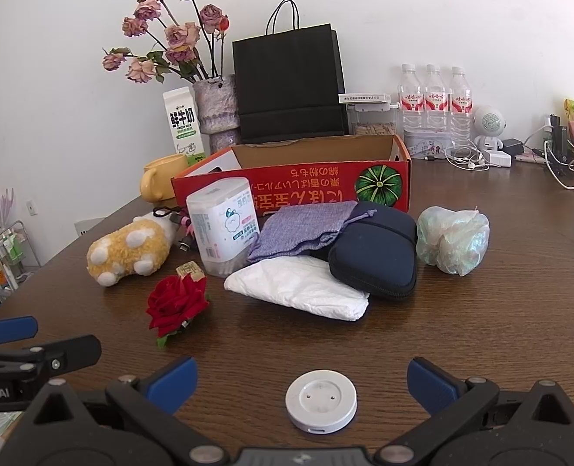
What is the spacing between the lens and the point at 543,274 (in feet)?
0.792

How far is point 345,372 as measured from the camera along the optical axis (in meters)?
0.188

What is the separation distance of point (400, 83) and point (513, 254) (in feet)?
1.964

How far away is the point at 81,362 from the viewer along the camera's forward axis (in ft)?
0.481

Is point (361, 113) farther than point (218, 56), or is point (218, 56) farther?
point (218, 56)

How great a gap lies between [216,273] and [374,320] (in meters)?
0.163

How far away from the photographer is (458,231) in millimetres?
239

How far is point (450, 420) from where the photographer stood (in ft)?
0.191

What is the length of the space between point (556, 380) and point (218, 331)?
253mm

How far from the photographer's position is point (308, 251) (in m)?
0.298

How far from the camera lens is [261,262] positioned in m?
0.281

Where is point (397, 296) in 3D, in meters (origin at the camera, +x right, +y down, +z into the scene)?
(0.082, 0.046, 0.229)

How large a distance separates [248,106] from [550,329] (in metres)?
0.755

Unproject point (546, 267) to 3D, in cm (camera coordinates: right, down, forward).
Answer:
(26.2, 2.3, 25.0)

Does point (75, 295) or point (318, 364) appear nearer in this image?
point (318, 364)

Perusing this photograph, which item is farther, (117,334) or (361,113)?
(361,113)

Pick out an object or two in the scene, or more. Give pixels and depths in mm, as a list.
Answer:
- red box (294, 182): 407 mm
- white puck (322, 407): 159 mm

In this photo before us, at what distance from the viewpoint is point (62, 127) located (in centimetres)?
107.3
